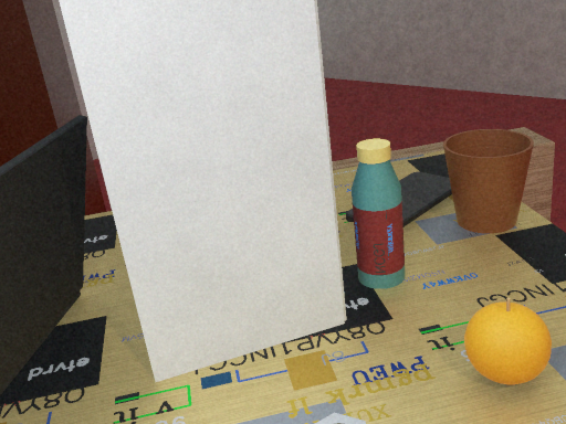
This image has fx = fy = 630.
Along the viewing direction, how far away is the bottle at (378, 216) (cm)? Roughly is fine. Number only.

56

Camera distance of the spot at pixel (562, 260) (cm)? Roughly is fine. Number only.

60

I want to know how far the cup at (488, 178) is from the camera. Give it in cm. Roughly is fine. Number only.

63

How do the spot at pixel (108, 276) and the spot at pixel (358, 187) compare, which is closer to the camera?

spot at pixel (358, 187)

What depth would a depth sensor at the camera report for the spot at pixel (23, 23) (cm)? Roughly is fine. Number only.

190

